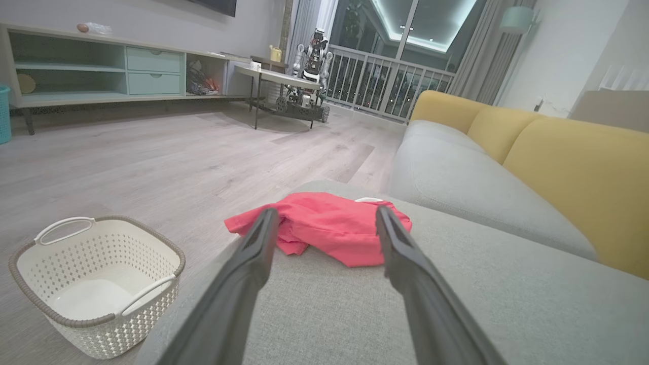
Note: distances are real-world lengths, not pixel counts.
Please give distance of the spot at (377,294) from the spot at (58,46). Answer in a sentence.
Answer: Measured in 3D, the distance from the spot at (377,294) to the spot at (58,46) is 2.11 m.
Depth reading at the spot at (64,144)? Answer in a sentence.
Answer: From the viewpoint of this photo, the spot at (64,144) is 1.20 m away.
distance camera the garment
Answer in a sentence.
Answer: Relative to the camera, the garment sits at a depth of 0.31 m.
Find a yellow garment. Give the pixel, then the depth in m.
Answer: I can't spot any yellow garment.
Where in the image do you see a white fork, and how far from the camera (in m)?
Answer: I don't see the white fork anywhere in the frame.
